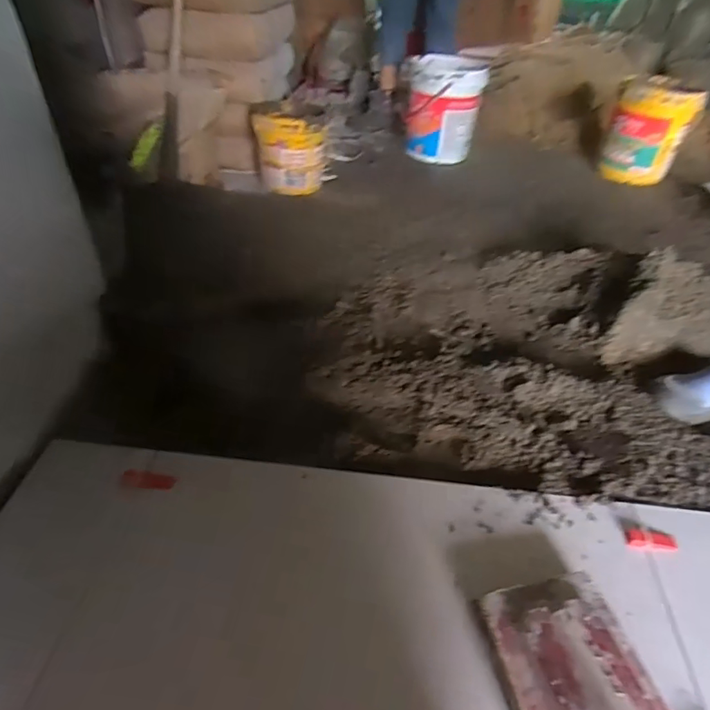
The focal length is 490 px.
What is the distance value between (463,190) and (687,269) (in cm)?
83.9

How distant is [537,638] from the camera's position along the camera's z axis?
1.782 ft

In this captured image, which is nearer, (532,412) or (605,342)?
(532,412)

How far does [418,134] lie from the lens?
1983 millimetres

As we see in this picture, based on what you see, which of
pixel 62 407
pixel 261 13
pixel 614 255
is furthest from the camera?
pixel 261 13

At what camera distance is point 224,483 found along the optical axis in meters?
0.75

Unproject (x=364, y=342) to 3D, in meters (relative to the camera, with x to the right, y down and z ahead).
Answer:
(0.020, -0.027, 1.029)

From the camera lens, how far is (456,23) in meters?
2.08

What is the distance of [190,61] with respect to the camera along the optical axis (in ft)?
5.25

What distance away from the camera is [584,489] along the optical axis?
0.77 m

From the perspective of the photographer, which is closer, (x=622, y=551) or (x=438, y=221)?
(x=622, y=551)

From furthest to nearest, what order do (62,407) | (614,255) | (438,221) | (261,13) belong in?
(261,13) → (438,221) → (614,255) → (62,407)

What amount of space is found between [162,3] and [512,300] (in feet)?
4.64

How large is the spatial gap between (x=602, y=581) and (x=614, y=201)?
4.873ft

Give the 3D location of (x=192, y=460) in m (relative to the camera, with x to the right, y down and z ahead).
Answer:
(-0.252, 0.164, 0.768)

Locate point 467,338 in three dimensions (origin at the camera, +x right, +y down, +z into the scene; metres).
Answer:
(0.263, -0.039, 1.141)

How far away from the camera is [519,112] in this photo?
2307 mm

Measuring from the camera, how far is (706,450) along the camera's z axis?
2.746 ft

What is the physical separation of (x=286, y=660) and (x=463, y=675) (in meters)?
0.25

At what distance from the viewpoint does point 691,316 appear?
1.08m

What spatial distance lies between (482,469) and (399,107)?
6.380 feet

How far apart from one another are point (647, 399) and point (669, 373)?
2.78 inches

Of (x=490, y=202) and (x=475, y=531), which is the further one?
(x=490, y=202)
